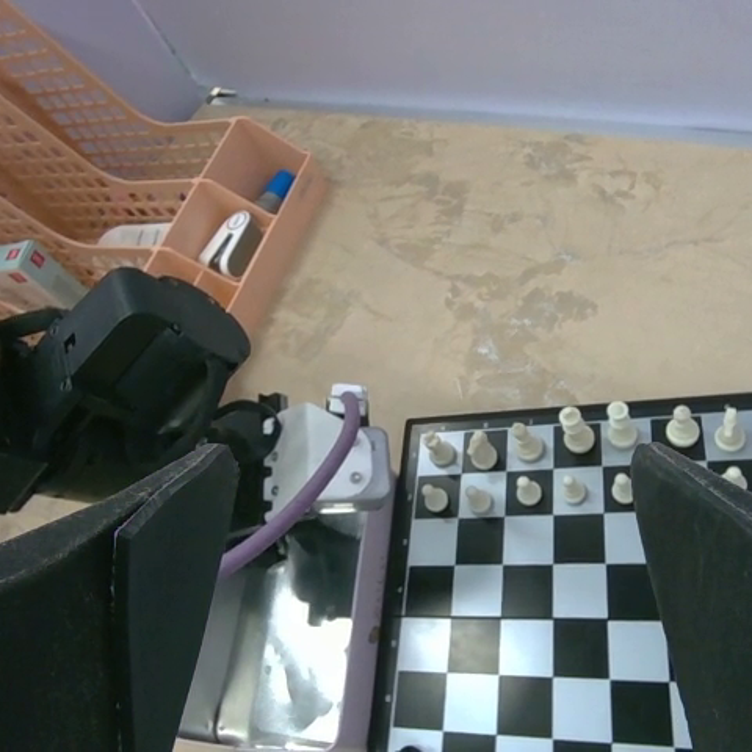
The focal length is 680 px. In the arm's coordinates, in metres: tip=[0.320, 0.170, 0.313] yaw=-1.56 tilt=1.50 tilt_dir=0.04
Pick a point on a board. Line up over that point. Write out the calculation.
Board: pixel (525, 658)
Going straight down, the gripper lands at: (605, 689)
Offset right in the image ≈ -0.044 m
Offset up in the image ≈ 0.018 m
Image right, in the arm's axes = (cos(yaw), sin(yaw)) = (cos(-1.56), sin(-1.56)) = (0.011, -1.000)
Image up, in the arm's axes = (-sin(yaw), cos(yaw)) = (1.000, 0.011)
Move = offset right * image right + offset up * image up = -0.044 * (0.011, -1.000) + 0.018 * (1.000, 0.011) = (0.018, 0.044) m
Goal = tip + move = (0.320, 0.170) + (0.018, 0.044) = (0.338, 0.214) m
Distance to move = sqrt(0.018^2 + 0.044^2) = 0.048 m
Lined up before moving (within 0.02 m)? 0.048 >= 0.02, so no
